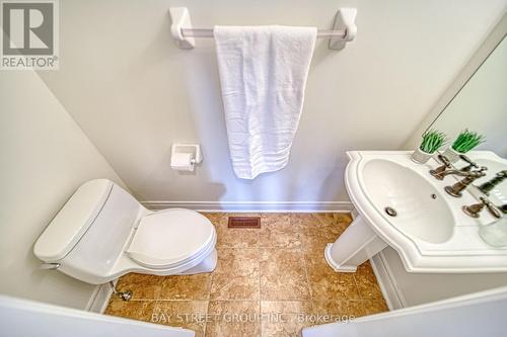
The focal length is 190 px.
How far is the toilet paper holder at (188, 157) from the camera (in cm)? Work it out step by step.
Edges: (170, 158), (202, 158)
Real size: about 18.5 cm
Size in pixels = 202 - 170 = 32 px
Depth = focal length * real size / size in pixels = 190 * 18.5 / 32 = 109.8 cm
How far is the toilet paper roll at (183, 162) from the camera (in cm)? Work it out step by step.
Edges: (170, 163), (194, 163)
Real size: about 13.6 cm
Size in pixels = 194 - 170 = 24 px
Depth = focal length * real size / size in pixels = 190 * 13.6 / 24 = 107.7 cm
